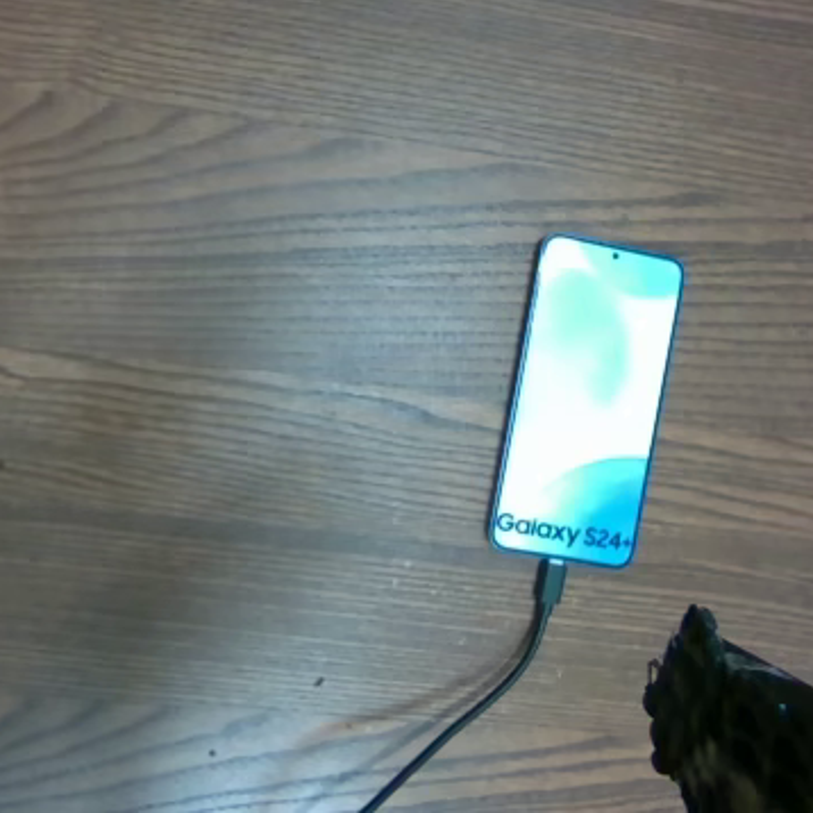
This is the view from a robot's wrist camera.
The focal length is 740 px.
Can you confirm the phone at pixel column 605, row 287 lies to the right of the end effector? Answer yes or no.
yes
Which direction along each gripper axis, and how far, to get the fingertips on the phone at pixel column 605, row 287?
right: 0.140 m / down: 0.036 m / forward: 0.282 m
